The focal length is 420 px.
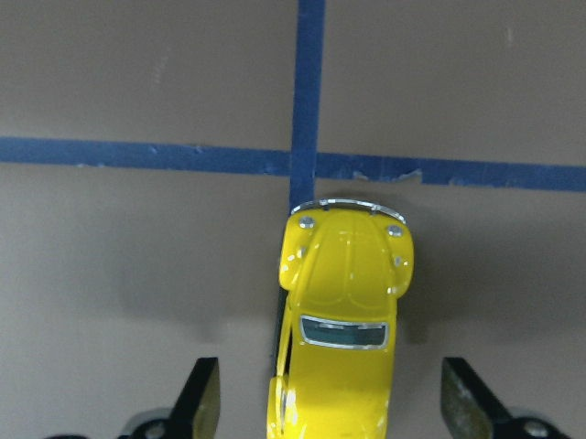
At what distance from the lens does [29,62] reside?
159 millimetres

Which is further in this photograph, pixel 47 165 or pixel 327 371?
pixel 47 165

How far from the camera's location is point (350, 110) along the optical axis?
0.162 meters

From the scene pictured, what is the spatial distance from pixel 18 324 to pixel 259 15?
0.522ft

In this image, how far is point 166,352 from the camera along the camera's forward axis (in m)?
0.179

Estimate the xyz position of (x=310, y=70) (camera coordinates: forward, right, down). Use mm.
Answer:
(160, 5, -56)

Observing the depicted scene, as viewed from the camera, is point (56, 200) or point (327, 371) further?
point (56, 200)

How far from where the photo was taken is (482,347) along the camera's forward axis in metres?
0.179

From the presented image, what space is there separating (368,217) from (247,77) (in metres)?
0.070

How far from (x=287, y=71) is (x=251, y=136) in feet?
0.092

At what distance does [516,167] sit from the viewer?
16.6 cm

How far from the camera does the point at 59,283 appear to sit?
174 mm

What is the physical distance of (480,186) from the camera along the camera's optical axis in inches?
6.60

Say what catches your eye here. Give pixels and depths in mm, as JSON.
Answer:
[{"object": "yellow beetle car", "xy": [343, 302], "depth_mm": 135}]

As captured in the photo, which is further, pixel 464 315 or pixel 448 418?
pixel 464 315

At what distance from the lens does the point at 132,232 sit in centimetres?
17.1

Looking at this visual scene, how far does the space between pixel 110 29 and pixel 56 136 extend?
1.81 inches

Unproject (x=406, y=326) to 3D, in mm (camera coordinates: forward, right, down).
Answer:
(177, 46, 45)
